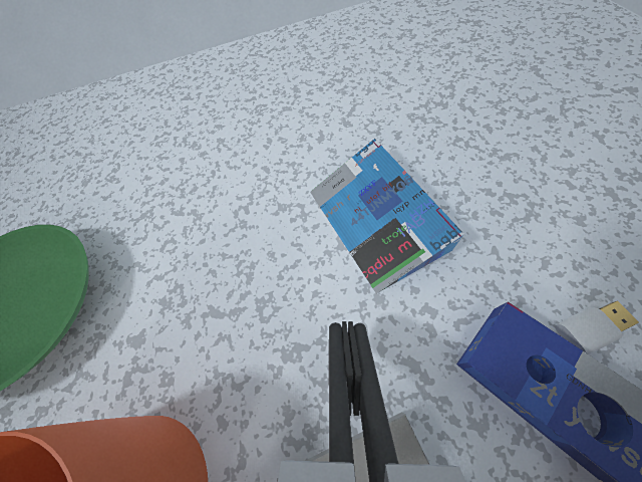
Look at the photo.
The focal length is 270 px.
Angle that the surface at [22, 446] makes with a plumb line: 1°
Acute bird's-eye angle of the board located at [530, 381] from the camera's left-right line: 43°
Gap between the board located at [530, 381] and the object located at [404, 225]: 4 centimeters
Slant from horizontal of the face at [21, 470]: 88°
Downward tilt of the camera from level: 62°
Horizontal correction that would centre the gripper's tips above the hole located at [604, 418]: 11 centimeters
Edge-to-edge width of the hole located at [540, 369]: 1 centimeter
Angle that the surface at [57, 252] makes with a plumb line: 55°
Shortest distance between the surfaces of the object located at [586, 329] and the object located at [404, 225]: 6 centimeters
